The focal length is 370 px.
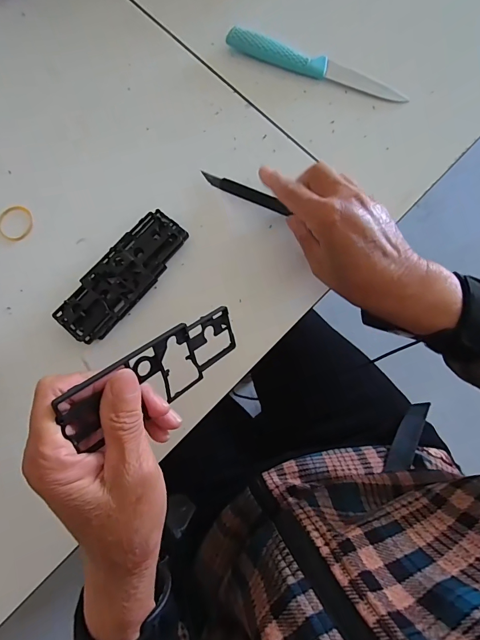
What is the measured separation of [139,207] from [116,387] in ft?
0.671

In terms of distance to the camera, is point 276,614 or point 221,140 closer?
point 276,614

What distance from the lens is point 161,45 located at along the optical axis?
1.219ft

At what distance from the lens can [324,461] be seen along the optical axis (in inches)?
15.37

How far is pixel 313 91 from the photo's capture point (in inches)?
14.35

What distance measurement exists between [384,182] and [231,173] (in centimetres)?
14.6

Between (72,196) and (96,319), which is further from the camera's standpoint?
(72,196)

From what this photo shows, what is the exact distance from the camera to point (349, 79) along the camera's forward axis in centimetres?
36.6

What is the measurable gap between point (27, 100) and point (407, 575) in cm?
50.3

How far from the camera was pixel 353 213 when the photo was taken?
0.262m

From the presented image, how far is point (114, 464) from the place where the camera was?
0.627 ft

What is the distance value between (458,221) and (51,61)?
3.945ft

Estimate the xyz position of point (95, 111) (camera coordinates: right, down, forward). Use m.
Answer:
(-0.141, -0.203, 0.360)

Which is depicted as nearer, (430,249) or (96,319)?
(96,319)

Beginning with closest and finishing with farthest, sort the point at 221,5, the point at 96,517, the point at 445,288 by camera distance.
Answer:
the point at 96,517 < the point at 445,288 < the point at 221,5

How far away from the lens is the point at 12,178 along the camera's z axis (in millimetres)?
348

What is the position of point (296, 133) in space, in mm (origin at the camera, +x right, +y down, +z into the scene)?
(55, -181, 359)

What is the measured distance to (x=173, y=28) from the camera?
381 millimetres

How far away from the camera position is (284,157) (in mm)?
351

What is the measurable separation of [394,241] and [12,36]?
1.404 ft

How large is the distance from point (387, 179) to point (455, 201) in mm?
1017

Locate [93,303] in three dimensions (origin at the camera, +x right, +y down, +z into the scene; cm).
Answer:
(-12.2, -1.3, 30.7)

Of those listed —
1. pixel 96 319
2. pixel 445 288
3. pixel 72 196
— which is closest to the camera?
pixel 445 288
